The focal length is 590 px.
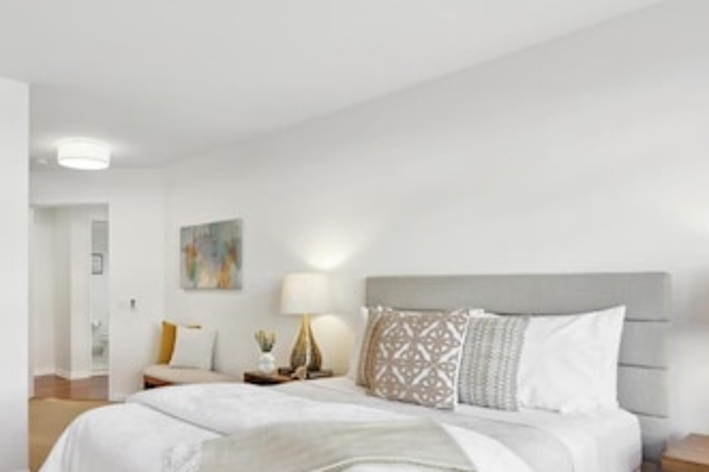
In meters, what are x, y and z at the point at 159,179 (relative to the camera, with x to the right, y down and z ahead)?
(-1.98, -0.56, 5.77)

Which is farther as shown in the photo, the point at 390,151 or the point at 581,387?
the point at 390,151

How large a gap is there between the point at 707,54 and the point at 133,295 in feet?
15.9

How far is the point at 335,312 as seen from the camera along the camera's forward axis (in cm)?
414

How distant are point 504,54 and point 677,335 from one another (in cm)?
166

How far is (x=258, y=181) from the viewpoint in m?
4.82

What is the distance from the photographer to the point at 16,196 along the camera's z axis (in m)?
3.33

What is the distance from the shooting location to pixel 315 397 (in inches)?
105

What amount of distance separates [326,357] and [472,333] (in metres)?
1.59

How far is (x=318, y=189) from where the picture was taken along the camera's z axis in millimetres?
4355

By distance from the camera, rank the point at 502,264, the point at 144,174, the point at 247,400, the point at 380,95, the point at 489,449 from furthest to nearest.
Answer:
the point at 144,174
the point at 380,95
the point at 502,264
the point at 247,400
the point at 489,449

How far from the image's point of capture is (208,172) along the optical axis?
5.27 metres

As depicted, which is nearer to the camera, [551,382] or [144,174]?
[551,382]

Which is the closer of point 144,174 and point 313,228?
point 313,228

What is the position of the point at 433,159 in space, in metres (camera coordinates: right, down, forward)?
(0.43, -0.43, 3.73)

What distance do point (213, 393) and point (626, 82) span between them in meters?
2.37

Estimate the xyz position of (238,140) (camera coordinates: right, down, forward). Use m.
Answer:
(-1.00, -0.78, 4.98)

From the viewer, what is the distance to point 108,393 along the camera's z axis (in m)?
5.97

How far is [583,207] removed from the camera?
3155mm

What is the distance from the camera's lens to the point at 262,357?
4.24 m

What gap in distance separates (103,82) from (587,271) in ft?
9.52

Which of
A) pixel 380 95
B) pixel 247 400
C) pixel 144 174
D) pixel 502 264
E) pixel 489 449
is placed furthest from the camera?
pixel 144 174

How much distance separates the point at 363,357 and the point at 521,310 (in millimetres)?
831
